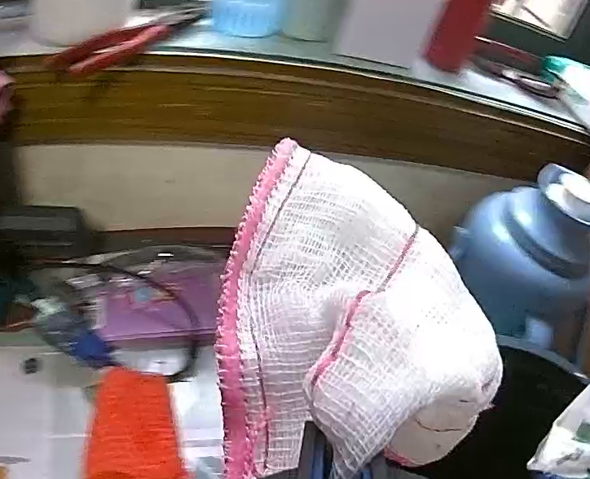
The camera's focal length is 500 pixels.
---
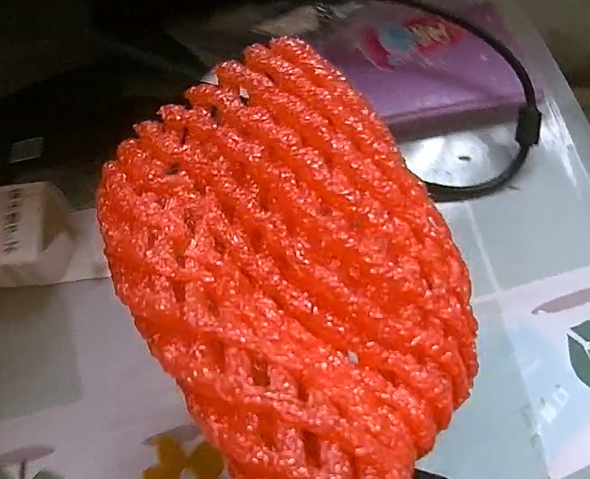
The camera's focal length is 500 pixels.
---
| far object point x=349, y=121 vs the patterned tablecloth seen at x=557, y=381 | the patterned tablecloth seen at x=557, y=381 |
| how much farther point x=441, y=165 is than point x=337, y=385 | 7 inches |
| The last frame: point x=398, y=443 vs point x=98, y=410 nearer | point x=398, y=443 |
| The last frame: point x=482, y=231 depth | 10 inches |
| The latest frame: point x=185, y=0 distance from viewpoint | 9 inches |
